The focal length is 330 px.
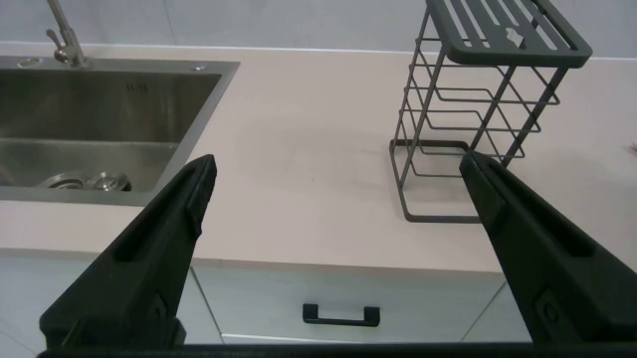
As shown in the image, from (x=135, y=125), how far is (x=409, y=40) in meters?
0.640

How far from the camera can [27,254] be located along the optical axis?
13.59 inches

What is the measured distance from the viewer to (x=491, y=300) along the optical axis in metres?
0.400

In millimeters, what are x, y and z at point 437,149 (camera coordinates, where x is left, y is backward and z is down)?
(-176, -478, -53)

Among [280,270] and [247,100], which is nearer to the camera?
[280,270]

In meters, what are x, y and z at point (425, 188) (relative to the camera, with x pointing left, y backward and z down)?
(-0.138, -0.417, 0.004)

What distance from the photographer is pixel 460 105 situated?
58.3cm

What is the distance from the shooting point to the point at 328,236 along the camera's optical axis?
36.3 cm

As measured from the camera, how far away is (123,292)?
0.227 ft

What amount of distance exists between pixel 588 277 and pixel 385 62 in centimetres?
70.8

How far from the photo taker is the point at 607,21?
0.719m

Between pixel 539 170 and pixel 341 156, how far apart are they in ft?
0.918

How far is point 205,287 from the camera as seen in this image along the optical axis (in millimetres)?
398

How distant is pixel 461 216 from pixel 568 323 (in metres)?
0.327

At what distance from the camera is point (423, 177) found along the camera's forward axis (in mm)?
431

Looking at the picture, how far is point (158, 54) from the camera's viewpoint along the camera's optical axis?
2.361ft

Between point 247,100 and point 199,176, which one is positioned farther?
point 247,100

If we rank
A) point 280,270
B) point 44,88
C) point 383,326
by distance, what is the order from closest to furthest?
point 280,270, point 383,326, point 44,88

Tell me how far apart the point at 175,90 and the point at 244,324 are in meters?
0.475

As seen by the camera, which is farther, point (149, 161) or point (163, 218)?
point (149, 161)

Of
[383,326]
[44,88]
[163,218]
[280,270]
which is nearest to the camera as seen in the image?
[163,218]

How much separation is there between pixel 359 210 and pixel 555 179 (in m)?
0.282

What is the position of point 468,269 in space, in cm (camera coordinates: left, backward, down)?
(-15.6, -33.7, 8.8)
